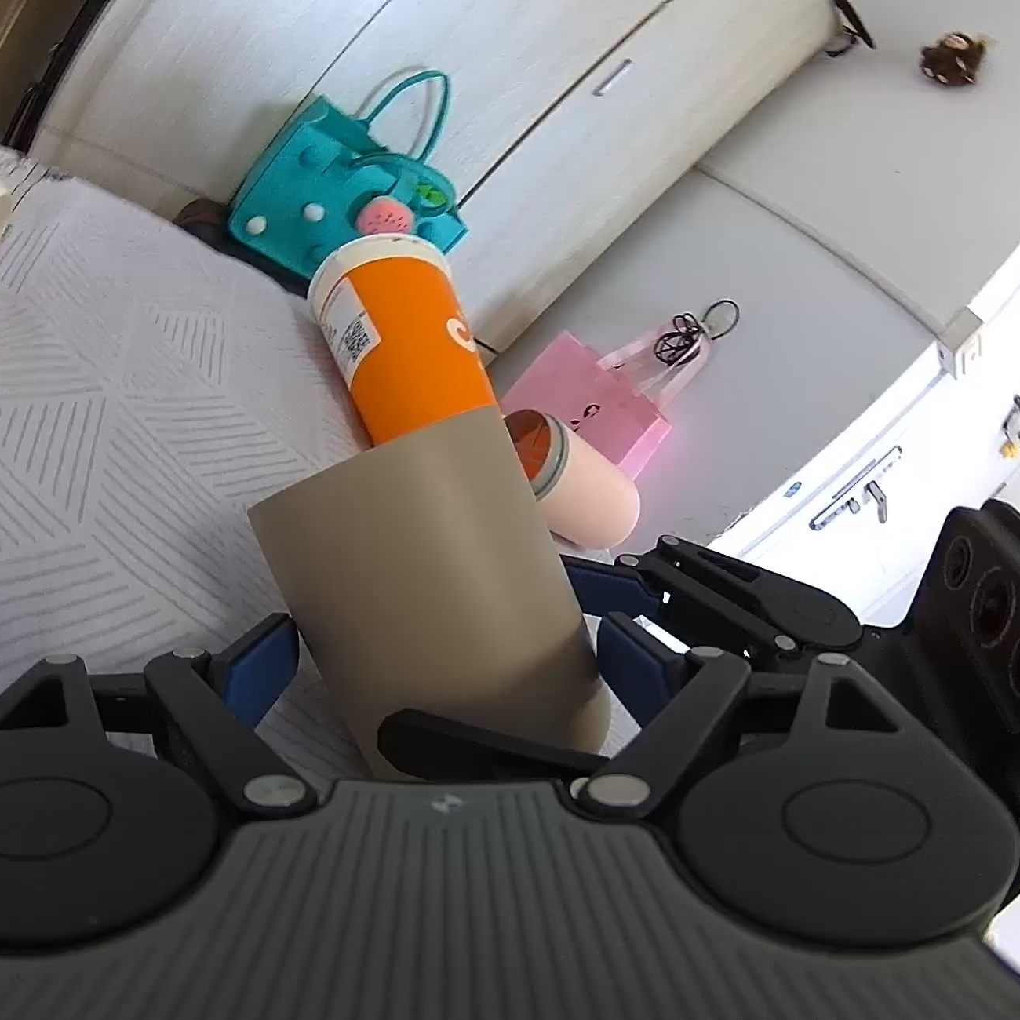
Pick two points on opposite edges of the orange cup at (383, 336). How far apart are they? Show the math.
True size ≈ 7.0 cm
Edges: (333, 354), (461, 309)
Size in pixels = sqrt((461 - 333)^2 + (354 - 309)^2) = 136 px
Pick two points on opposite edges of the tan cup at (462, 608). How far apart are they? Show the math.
True size ≈ 6.4 cm
Edges: (319, 668), (563, 567)
Size in pixels = sqrt((563 - 319)^2 + (668 - 567)^2) = 264 px
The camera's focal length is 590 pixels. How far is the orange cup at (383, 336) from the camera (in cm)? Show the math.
Distance = focal length * true size / size in pixels = 590 * 7.0 / 136 = 30.4 cm
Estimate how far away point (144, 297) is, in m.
0.232
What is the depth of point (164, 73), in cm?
61.1
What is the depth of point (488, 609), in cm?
12.5
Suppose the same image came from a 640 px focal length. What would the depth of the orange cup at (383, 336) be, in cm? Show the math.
Distance = focal length * true size / size in pixels = 640 * 7.0 / 136 = 32.9 cm
